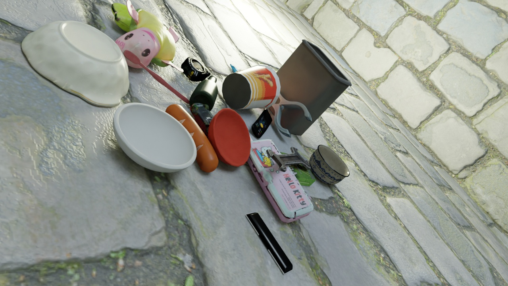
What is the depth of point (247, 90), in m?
0.922
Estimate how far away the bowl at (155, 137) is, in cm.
61.1
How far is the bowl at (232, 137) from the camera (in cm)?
75.1
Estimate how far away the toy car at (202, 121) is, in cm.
78.3
